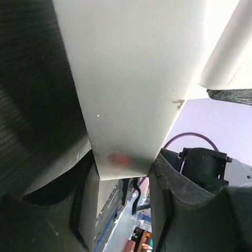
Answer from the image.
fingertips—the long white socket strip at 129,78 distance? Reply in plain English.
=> The straight-line distance between the gripper tips and the long white socket strip at 129,78 is 3.6 inches.
